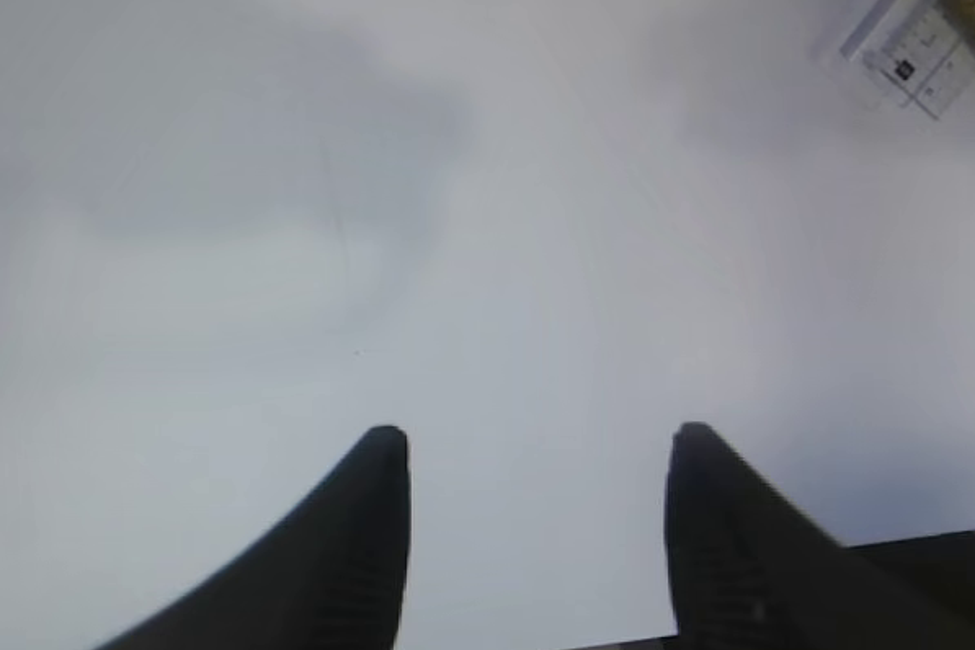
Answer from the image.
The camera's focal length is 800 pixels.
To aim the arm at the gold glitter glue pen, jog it 13.1 cm right and 5.9 cm up.
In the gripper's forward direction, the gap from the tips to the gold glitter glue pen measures 15.3 cm.
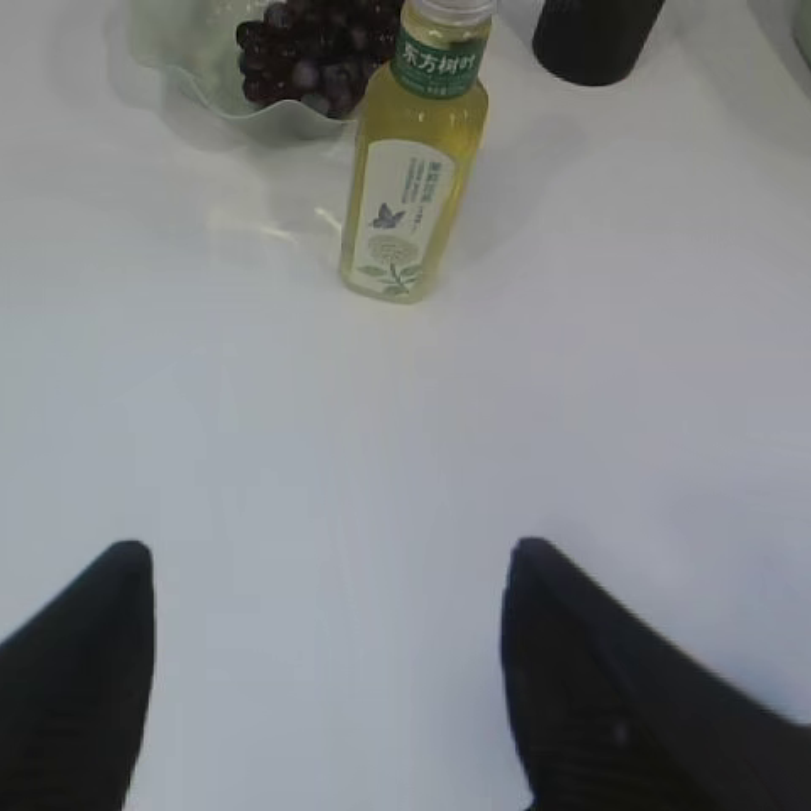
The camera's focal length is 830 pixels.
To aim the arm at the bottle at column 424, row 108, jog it 4.2 cm right and 5.2 cm up.
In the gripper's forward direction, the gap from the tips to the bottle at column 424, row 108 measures 26.6 cm.
